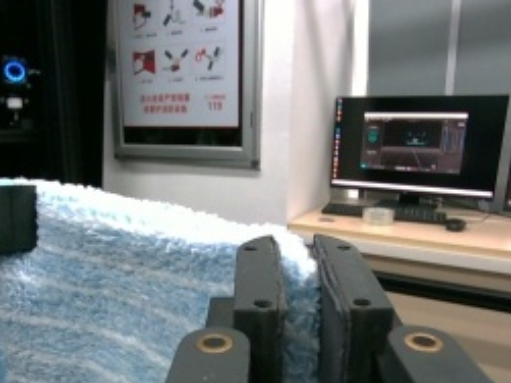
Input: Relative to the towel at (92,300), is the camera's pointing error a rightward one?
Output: yes
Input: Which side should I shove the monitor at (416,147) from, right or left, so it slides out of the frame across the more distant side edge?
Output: right
